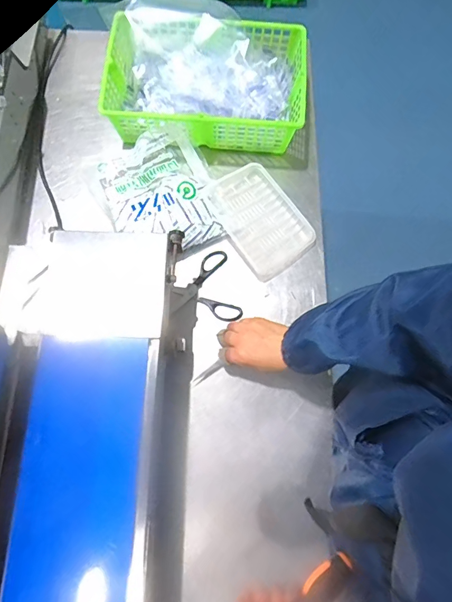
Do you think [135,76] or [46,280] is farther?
[135,76]

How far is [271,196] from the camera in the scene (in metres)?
0.718

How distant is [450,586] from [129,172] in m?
0.680

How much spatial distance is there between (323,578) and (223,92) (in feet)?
2.447

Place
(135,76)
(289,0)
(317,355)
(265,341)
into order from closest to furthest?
(317,355)
(265,341)
(135,76)
(289,0)

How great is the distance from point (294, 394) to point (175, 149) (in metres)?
0.477

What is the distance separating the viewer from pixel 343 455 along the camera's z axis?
50.3cm

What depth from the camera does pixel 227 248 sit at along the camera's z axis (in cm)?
69.6

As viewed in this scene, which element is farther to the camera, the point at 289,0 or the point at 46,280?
the point at 289,0

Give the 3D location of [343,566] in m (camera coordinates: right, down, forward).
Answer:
(0.120, 0.272, 0.421)

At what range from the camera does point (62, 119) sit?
77.1cm

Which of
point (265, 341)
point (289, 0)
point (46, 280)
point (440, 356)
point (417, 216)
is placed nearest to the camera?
point (440, 356)

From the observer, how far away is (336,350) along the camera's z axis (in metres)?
0.462

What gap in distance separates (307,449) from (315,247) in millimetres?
329

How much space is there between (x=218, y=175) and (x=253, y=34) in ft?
0.889

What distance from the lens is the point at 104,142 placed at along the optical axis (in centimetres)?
76.3

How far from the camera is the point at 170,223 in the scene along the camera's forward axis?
2.186ft

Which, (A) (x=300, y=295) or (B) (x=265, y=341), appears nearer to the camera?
(B) (x=265, y=341)

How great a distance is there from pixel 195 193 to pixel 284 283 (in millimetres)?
219

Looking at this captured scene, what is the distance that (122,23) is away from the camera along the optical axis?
0.699 metres

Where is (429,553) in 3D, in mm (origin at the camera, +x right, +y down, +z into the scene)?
(112, 140, 227)

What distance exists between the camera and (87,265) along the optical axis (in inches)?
26.72

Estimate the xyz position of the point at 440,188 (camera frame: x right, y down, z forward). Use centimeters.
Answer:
(68.4, -36.0, 126.3)
